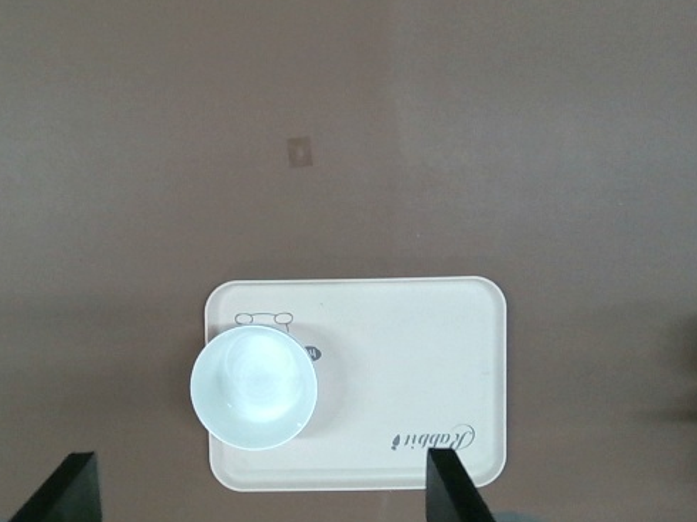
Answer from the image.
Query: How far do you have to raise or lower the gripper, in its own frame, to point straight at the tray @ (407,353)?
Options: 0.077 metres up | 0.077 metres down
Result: 0.077 metres down
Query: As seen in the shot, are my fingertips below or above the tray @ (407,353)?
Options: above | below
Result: below
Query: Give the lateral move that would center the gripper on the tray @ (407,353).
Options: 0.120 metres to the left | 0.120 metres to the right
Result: 0.120 metres to the right
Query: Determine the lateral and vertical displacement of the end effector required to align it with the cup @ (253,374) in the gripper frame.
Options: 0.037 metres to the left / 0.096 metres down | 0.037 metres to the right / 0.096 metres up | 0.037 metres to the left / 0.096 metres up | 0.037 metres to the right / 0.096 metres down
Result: 0.037 metres to the left / 0.096 metres down
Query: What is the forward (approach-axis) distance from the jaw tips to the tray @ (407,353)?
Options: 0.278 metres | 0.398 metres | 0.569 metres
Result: 0.398 metres
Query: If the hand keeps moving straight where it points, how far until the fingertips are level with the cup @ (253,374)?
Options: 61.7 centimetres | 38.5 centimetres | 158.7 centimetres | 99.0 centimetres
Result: 38.5 centimetres
